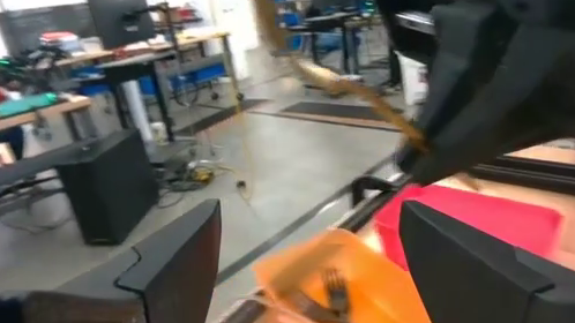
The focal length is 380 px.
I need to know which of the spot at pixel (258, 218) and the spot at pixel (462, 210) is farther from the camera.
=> The spot at pixel (258, 218).
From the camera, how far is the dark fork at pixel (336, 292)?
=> 1.5 ft.
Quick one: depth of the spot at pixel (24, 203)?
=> 8.2 ft.
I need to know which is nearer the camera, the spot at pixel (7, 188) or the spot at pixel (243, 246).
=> The spot at pixel (243, 246).
